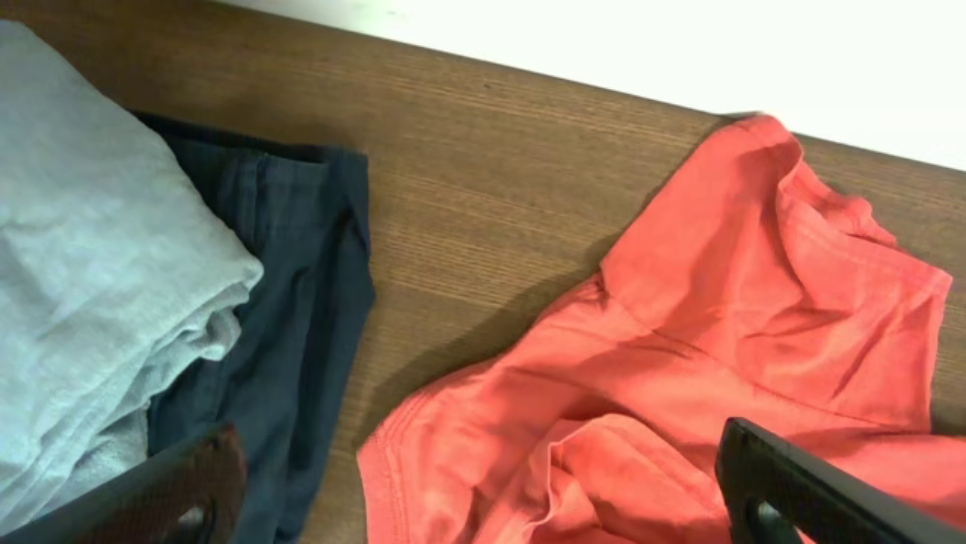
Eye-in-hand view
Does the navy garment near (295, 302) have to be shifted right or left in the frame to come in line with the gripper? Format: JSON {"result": "right"}
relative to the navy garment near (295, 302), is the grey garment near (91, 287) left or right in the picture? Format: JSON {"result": "left"}
